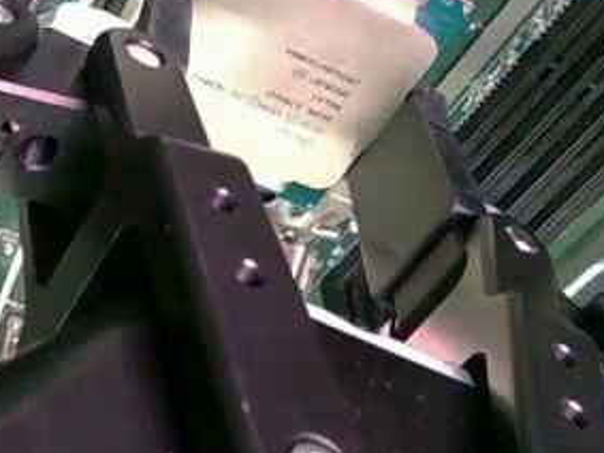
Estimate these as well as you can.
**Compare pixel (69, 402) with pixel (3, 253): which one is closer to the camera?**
pixel (69, 402)

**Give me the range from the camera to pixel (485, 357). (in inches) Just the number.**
4.1

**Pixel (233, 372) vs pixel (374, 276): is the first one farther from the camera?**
nope

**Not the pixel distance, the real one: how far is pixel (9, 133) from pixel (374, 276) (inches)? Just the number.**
2.5

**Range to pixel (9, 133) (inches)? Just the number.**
3.9

